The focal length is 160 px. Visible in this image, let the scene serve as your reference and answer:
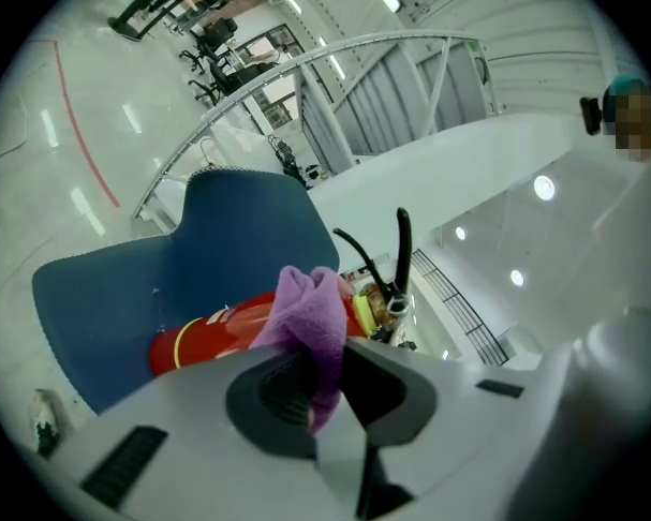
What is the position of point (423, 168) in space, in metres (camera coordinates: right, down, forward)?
(0.288, -0.270, 0.394)

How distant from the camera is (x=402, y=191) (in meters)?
0.427

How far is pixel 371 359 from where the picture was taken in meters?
0.072

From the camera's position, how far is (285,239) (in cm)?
36.8

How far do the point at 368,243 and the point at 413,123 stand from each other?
0.734 metres

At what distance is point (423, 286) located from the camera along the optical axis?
5011 millimetres

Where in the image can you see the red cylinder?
(207, 331)

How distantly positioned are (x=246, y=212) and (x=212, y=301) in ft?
0.816

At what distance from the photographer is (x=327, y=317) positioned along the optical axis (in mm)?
92

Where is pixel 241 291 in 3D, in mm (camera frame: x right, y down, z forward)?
(-209, 77, 378)

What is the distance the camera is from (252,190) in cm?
32.5

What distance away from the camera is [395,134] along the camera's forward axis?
2.702 feet

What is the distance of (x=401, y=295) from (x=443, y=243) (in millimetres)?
7068

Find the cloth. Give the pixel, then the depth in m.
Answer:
(308,313), 0.089 m

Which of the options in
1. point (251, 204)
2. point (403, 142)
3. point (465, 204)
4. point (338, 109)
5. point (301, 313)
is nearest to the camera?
point (301, 313)

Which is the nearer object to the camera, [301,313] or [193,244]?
[301,313]

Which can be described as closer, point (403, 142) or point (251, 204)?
point (251, 204)

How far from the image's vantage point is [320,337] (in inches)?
3.53

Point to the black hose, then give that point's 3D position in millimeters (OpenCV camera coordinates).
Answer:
(402, 251), at (71, -8, 141)

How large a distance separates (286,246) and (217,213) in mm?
177
